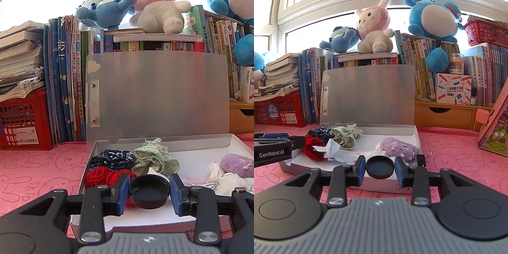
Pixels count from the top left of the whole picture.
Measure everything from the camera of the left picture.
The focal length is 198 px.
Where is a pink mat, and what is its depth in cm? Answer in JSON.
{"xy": [5, 177], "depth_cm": 30.1}
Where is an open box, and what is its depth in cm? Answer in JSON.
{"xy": [240, 145], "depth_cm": 37.3}
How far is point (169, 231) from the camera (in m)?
0.197
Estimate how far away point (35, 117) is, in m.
0.389
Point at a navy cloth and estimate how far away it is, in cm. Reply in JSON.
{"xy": [113, 159], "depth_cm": 29.5}
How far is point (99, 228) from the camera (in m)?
0.066
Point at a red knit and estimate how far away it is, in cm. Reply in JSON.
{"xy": [100, 176], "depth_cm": 26.8}
